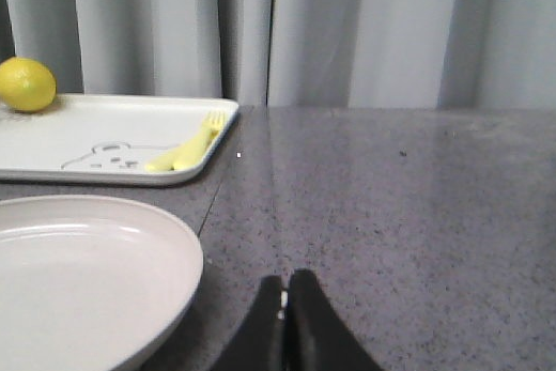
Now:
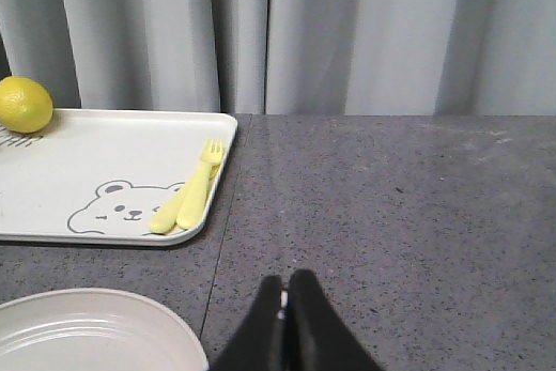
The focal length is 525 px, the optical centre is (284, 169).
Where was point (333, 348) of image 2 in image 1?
on the gripper
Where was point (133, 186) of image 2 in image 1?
[130, 146]
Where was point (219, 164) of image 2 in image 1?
[218, 132]
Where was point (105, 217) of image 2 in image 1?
[100, 165]
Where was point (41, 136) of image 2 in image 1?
[41, 114]
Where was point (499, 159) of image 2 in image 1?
[505, 136]
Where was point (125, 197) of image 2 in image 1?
[122, 153]
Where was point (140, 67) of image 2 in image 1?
[145, 61]
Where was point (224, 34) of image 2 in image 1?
[228, 26]
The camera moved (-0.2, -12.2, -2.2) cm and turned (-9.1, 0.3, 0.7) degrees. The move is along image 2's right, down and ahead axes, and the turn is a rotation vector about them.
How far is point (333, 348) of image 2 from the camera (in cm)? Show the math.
Match in image 1: it moves with the camera, so can't triangulate
Depth by eye ≈ 8.2 cm
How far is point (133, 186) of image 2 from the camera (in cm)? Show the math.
Match in image 1: (130, 146)
Lens distortion: small
Without the rotation = (130, 146) rotated by (9.1, -0.3, -0.7) degrees = (123, 63)
Disparity in y = 63 − 186 = -123 px
Pixels from centre = 63 − 169 = -106 px
Depth = (focal length × move down − pixels from centre × move ahead) ÷ disparity = (525 × (-12.2) − (-106) × (-2.2)) ÷ (-123) = (-6405 − 233.2) ÷ (-123) = -6638.2 ÷ (-123) = 54.0 cm
